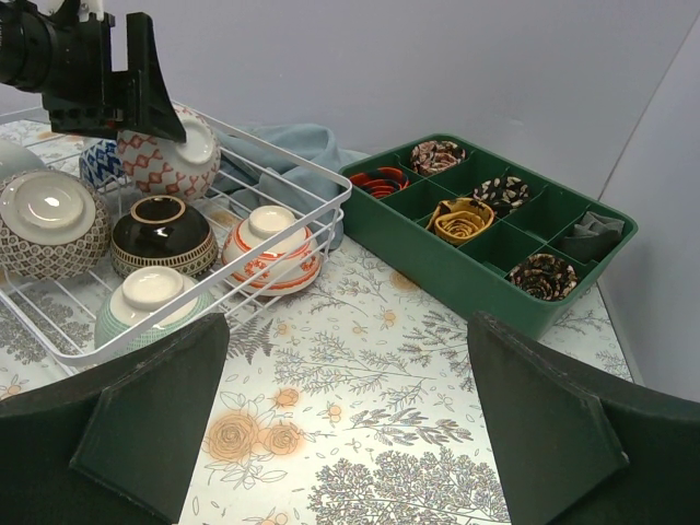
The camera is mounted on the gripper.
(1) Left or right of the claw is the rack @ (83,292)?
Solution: Confirmed: left.
